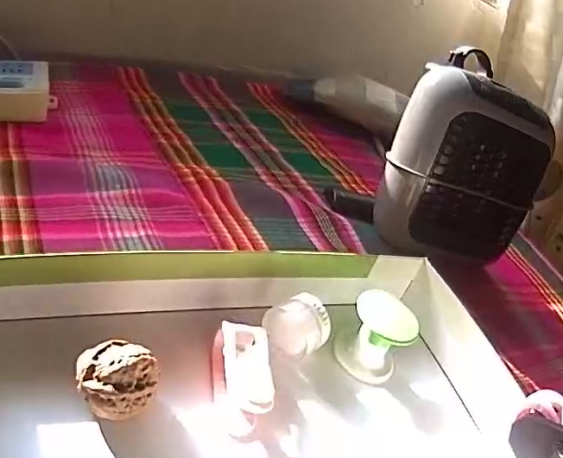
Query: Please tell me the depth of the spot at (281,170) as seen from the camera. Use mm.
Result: 413 mm, roughly.
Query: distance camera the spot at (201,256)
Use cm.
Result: Depth: 22.9 cm.
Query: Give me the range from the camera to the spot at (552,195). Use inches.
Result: That's 20.9 in.
